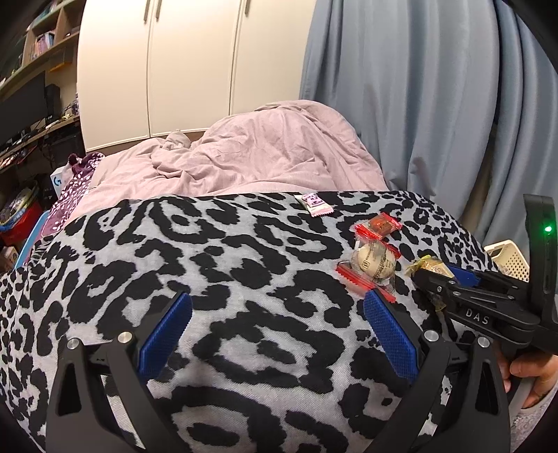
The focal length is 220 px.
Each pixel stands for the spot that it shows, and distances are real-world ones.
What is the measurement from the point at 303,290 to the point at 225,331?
0.073m

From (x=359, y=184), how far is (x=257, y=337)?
2.109ft

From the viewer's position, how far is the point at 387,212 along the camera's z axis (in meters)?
0.287

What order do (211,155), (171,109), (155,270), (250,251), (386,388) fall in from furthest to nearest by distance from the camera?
1. (171,109)
2. (211,155)
3. (250,251)
4. (155,270)
5. (386,388)

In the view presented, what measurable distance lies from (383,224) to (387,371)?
0.178 m

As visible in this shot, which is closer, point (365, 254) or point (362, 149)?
point (365, 254)

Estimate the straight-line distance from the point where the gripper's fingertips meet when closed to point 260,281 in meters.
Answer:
0.048

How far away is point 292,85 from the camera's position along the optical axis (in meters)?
1.006

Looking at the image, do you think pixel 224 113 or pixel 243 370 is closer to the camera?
pixel 243 370

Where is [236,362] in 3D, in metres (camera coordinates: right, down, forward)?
(-0.027, 0.088, 0.121)

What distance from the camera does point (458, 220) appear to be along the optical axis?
1.428 feet

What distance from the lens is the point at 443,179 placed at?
1.584ft

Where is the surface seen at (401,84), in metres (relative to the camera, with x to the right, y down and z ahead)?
(0.410, -0.482, 0.496)

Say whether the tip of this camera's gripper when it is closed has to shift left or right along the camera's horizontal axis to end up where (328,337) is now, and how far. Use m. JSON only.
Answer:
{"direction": "right", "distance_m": 0.038}

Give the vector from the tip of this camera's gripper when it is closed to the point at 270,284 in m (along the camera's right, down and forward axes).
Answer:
(-0.006, 0.011, 0.044)

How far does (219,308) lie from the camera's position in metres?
0.151

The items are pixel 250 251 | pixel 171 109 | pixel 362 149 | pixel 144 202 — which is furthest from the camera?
pixel 171 109

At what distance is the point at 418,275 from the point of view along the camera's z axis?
0.582 feet

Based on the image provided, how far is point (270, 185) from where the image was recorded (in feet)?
1.576

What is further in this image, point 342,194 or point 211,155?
point 211,155

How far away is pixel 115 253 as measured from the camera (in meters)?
0.167

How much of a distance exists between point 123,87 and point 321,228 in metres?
1.210

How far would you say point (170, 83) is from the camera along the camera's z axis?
0.795 m

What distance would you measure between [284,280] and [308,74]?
3.893ft

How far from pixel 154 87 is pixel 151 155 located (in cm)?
46.6

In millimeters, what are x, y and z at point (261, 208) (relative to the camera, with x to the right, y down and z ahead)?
(-20, -26, 250)

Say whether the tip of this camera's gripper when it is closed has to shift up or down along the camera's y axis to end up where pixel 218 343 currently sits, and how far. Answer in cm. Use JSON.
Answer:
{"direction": "down", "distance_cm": 4.4}
